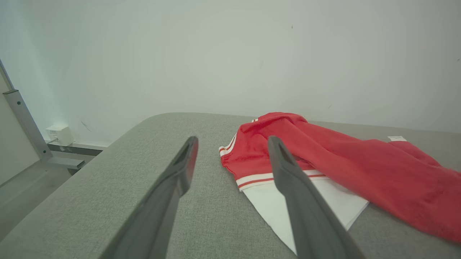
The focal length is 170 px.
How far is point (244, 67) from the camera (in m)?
0.601
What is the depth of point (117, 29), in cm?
58.5
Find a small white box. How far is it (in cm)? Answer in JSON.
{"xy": [58, 131], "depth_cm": 75.9}
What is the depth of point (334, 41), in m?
0.540
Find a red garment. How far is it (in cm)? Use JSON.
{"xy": [386, 171], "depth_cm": 23.8}
